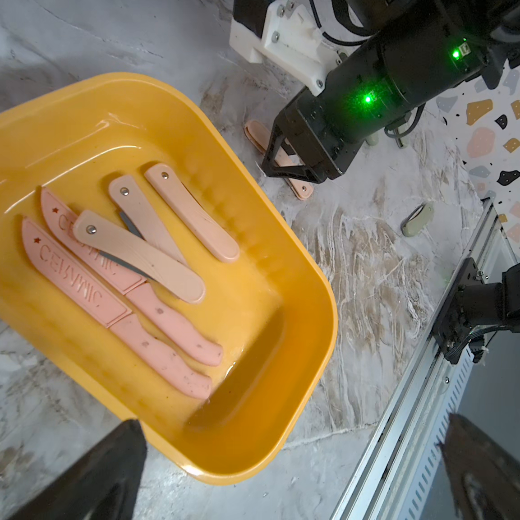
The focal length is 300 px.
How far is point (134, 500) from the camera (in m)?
0.088
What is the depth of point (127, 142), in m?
0.238
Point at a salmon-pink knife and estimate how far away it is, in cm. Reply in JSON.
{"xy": [120, 276], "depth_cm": 22.1}
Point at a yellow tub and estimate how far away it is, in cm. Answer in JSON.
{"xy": [114, 124], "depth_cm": 21.8}
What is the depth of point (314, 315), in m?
0.276
